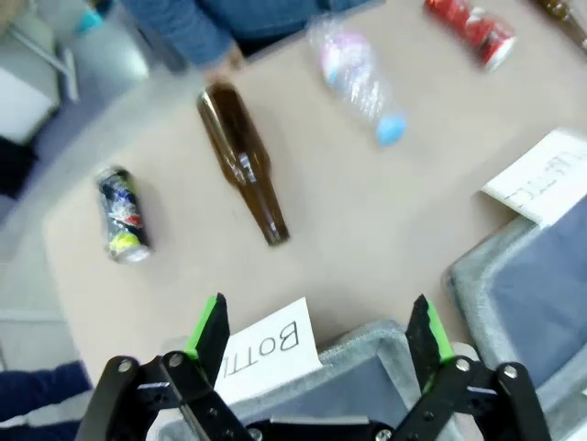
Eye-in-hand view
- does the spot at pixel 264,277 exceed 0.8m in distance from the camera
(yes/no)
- No.
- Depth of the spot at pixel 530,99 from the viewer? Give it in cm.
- 33.3cm.
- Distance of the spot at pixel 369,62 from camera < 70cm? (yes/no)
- Yes.
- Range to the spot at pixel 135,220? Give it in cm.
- 38.0cm.
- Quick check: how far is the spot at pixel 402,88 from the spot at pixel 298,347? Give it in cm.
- 31.5cm.
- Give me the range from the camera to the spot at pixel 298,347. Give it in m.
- 0.282m.
